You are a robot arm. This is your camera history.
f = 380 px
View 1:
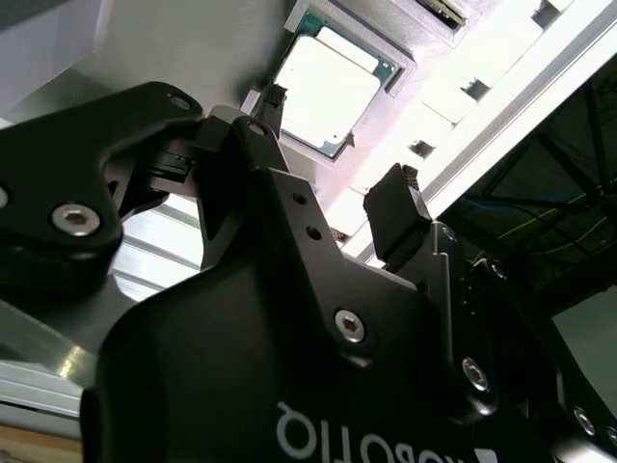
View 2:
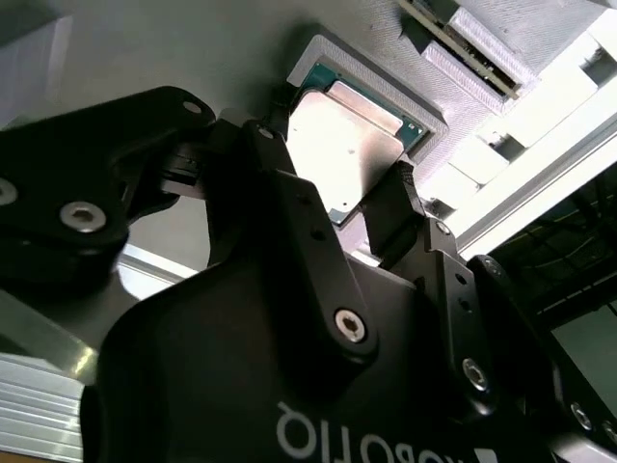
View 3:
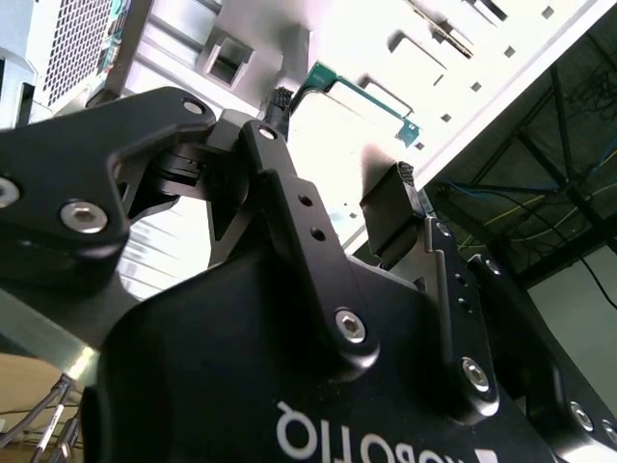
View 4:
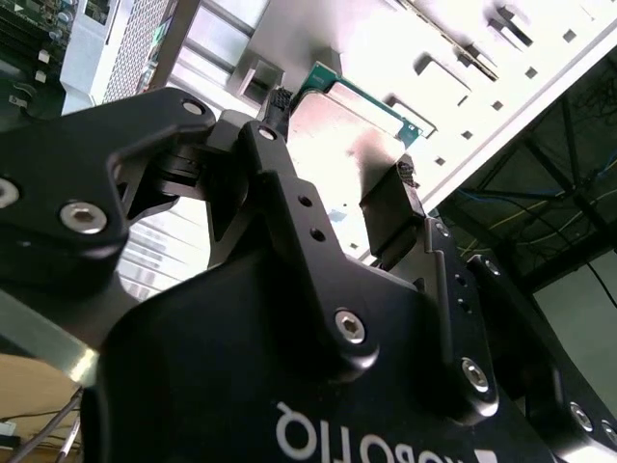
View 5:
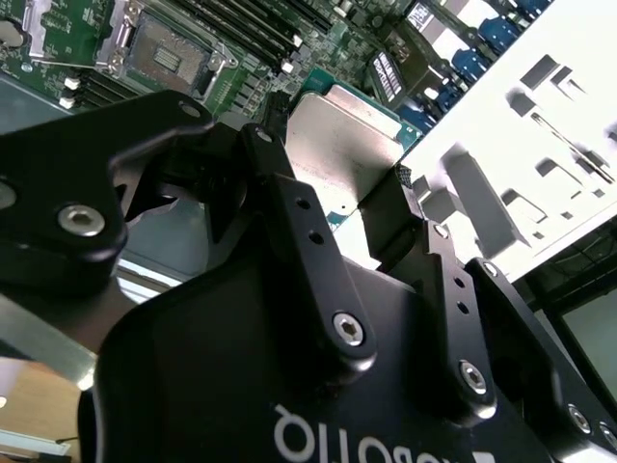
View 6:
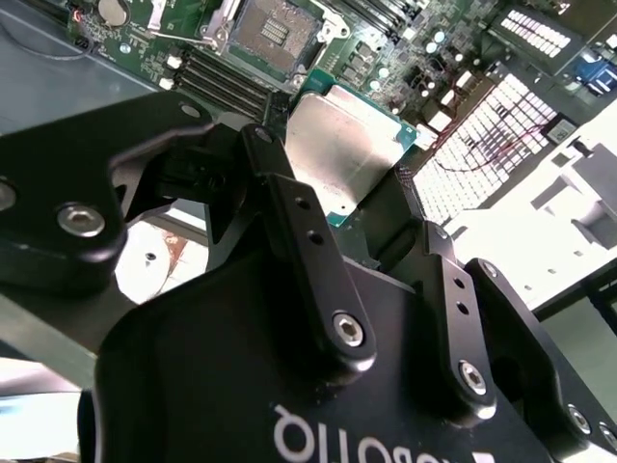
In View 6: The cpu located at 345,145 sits 5.9in from the camera.
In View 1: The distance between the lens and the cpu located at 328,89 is 7.0in.
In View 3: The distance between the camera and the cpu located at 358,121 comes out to 5.7in.
